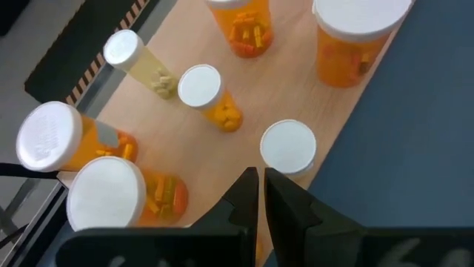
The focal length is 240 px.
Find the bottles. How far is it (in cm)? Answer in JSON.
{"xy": [285, 145], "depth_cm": 12.1}
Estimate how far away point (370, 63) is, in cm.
15.2
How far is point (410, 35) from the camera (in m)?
0.215
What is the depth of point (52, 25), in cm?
167.5
